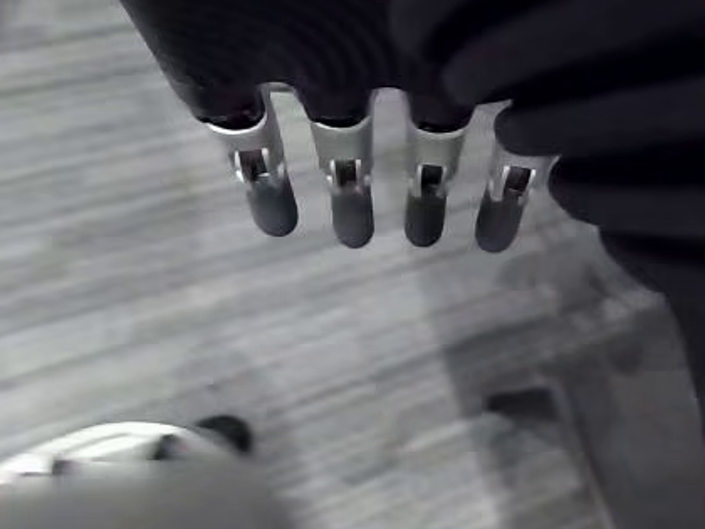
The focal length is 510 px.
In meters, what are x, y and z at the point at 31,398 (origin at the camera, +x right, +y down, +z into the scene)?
(-0.336, 0.142, 0.538)

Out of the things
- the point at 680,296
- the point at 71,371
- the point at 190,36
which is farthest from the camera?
the point at 71,371

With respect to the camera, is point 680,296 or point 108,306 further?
point 108,306

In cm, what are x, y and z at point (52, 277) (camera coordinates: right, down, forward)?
(-32.4, 1.8, 57.5)

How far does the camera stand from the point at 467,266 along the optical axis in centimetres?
63.7

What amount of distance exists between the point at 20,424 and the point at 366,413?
0.364m

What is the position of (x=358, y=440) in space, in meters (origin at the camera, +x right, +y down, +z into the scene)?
(0.007, 0.206, 0.566)

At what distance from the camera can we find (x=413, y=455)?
0.568 m

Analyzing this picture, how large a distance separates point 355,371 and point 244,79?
520mm

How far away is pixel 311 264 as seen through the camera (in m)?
0.616

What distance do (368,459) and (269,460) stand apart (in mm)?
113

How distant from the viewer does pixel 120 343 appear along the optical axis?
56.5cm

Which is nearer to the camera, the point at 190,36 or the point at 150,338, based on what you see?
the point at 190,36

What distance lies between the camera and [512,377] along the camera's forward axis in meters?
0.606

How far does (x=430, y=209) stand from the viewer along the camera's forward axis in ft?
0.570

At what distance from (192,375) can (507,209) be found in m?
0.491

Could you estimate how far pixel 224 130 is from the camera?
0.373 ft

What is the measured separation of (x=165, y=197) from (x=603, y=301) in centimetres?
56.5

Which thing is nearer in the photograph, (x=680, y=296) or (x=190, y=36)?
(x=190, y=36)

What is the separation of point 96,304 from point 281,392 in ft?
0.729

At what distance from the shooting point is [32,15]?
655 millimetres

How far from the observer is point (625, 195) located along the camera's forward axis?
0.088 m

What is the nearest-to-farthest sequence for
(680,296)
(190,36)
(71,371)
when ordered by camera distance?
(190,36) → (680,296) → (71,371)
